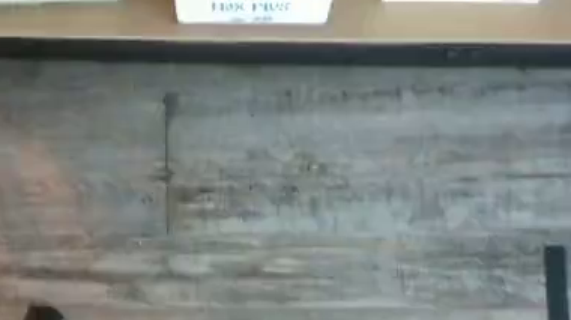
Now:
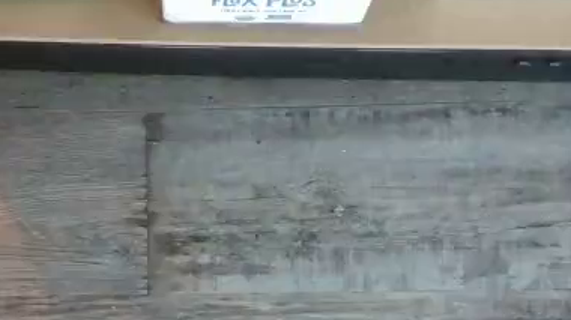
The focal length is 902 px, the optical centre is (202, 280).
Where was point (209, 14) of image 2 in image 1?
[211, 17]
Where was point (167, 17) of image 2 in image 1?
[180, 20]
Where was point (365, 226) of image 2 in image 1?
[335, 180]
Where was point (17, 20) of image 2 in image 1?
[68, 23]
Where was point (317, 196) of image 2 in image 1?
[297, 157]
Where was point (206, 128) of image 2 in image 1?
[212, 105]
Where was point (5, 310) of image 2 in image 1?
[57, 245]
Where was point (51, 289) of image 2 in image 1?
[93, 229]
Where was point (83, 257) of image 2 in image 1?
[117, 205]
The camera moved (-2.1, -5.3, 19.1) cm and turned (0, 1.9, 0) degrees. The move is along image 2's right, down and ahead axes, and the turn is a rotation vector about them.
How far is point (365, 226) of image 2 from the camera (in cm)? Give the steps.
In image 1: (335, 180)
Lens distortion: small
Corrected for the turn = (335, 180) rotated by (0, -1.9, 0) degrees = (305, 180)
Parallax in x = 305 - 365 = -60 px
Pixels from centre = 305 - 202 = 103 px
Depth = (focal length * move right - pixels from centre * move ahead) / parallax = (902 * (-2.1) - 103 * 19.1) / (-60) = (-1894.2 - 1967.3) / (-60) = -3861.5 / (-60) = 64.4 cm
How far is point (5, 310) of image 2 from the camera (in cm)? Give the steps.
In image 1: (57, 245)
Lens distortion: small
Corrected for the turn = (57, 245) rotated by (0, -1.9, 0) degrees = (26, 245)
Parallax in y = 245 - 310 = -65 px
Pixels from centre = 245 - 280 = -35 px
Depth = (focal length * move down - pixels from centre * move ahead) / parallax = (902 * (-5.3) - (-35) * 19.1) / (-65) = (-4780.6 - (-668.5)) / (-65) = -4112.1 / (-65) = 63.3 cm
